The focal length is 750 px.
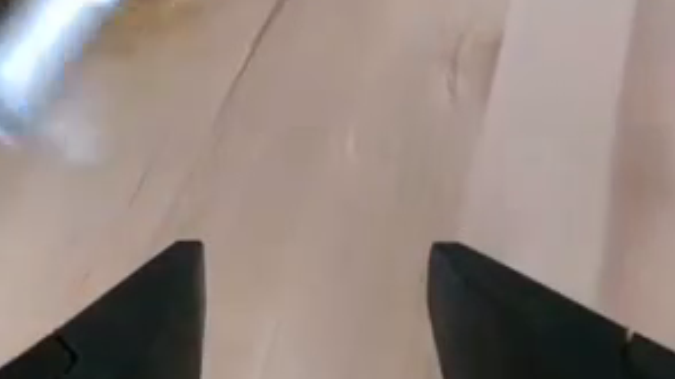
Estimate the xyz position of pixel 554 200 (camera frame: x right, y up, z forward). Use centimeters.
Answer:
(6.6, -0.3, 23.7)

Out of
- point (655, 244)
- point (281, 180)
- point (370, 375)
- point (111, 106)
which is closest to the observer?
point (370, 375)

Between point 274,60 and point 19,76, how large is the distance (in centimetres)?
11.5

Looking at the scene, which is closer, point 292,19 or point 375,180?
point 375,180

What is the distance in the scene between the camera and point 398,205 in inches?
9.44

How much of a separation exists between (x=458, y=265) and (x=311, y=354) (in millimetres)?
120

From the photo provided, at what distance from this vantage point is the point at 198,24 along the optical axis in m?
0.299

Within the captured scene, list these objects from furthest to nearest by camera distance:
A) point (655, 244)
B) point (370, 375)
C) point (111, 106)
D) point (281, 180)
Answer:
1. point (111, 106)
2. point (281, 180)
3. point (655, 244)
4. point (370, 375)

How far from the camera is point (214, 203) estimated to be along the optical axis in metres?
0.243

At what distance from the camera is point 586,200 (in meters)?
0.237

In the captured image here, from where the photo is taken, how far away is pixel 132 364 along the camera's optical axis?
69 millimetres

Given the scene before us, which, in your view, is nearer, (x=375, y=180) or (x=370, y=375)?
(x=370, y=375)

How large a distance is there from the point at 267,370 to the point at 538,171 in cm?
10.7

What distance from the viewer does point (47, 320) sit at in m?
0.220

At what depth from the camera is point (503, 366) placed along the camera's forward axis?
0.278 ft

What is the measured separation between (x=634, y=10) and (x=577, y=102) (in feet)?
0.179

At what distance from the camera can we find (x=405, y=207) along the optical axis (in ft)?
0.784

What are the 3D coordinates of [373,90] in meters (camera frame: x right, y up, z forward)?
(0.012, 0.036, 0.270)

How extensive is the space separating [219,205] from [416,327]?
7.5 cm

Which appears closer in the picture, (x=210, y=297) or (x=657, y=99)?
(x=210, y=297)

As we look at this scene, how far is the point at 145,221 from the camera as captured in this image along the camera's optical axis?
0.789 feet

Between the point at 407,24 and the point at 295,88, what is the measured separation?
0.175 ft

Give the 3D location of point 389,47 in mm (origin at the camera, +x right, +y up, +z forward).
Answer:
(19, 54, 284)
